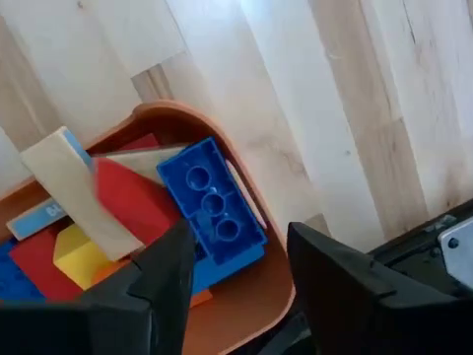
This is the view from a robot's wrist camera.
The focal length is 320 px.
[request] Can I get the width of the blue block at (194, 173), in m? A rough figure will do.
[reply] About 0.03m
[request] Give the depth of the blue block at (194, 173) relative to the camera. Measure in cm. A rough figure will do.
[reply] About 16cm
